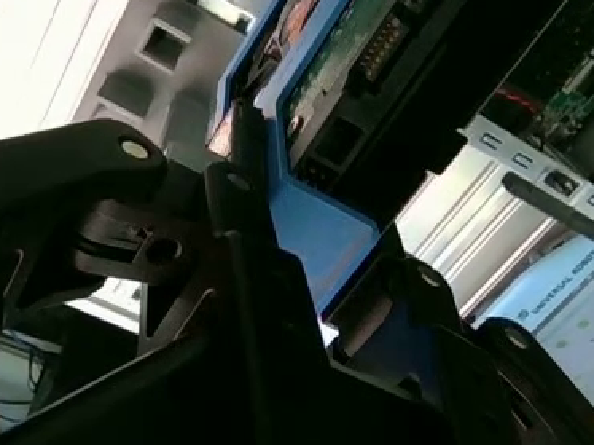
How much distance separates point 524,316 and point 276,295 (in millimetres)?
525

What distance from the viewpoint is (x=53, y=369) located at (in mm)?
1353

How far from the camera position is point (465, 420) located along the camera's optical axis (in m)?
0.090

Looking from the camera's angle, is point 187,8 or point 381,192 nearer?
point 381,192

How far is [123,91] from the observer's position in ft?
1.501

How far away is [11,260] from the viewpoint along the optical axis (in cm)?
9.0

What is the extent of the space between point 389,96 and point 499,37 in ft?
0.080

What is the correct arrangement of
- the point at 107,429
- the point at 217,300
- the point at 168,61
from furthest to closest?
the point at 168,61
the point at 217,300
the point at 107,429

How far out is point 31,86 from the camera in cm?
47.2

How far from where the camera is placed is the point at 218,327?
0.291 ft

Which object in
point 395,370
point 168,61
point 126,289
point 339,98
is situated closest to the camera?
point 395,370

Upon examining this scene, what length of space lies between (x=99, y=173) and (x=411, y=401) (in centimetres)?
6.0

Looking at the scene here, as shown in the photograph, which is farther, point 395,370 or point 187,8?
point 187,8

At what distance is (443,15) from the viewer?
12.8 cm

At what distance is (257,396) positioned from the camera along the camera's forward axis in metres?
0.073

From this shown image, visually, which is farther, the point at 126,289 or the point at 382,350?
the point at 126,289

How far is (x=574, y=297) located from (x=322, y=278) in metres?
0.490

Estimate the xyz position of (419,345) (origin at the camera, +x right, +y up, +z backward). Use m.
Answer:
(0.021, -0.021, -0.110)

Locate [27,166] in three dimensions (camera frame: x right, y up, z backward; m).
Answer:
(-0.041, 0.008, -0.093)

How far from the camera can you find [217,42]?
1.507 ft

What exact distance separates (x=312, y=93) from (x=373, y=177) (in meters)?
0.026

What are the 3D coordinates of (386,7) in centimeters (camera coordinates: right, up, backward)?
(1.9, 4.6, -13.4)

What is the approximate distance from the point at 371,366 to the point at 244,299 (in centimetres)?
4.7
